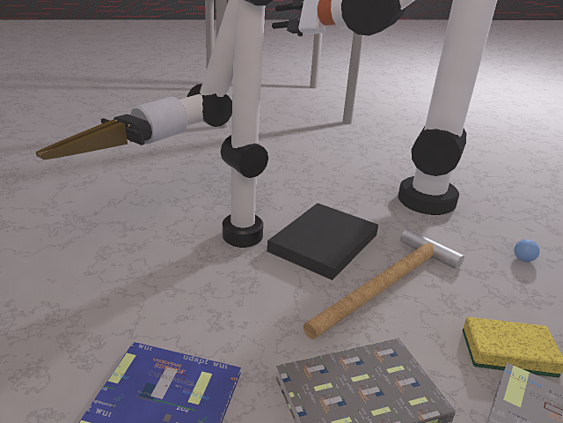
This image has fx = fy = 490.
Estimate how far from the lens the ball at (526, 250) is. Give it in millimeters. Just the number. 870
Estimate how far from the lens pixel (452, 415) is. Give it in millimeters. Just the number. 579
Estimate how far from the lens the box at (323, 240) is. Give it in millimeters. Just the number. 869
